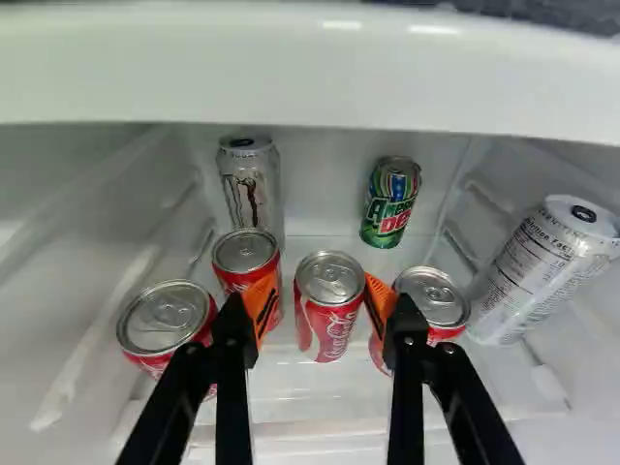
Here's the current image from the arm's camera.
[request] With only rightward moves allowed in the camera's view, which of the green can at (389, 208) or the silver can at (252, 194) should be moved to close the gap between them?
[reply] the silver can
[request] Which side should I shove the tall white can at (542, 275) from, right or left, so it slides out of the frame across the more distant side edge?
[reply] right
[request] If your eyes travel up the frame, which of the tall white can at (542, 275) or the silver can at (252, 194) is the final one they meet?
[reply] the silver can
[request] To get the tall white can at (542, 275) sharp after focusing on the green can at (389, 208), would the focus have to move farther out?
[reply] no
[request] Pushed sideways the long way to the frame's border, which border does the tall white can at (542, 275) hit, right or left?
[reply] left
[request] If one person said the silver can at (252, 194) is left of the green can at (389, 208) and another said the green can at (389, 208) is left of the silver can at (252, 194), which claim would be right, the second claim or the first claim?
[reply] the first claim
